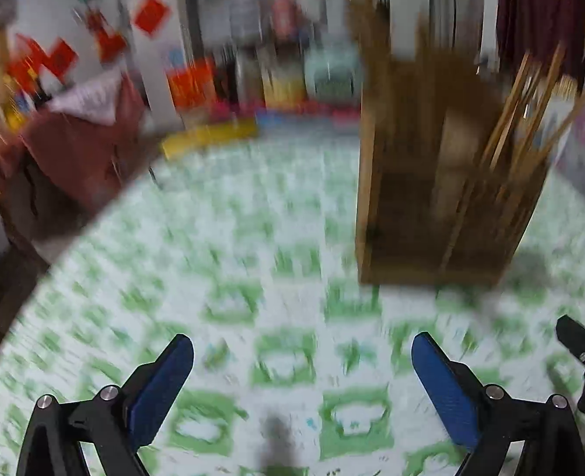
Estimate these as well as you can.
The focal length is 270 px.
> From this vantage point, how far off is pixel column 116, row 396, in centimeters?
5.9 centimeters
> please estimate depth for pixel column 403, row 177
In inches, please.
6.3 inches
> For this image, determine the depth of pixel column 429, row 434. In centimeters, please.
11.5 centimeters
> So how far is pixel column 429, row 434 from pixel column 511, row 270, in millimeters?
201 millimeters
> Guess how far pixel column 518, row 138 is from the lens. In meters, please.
0.156 meters
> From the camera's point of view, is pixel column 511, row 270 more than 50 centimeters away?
No
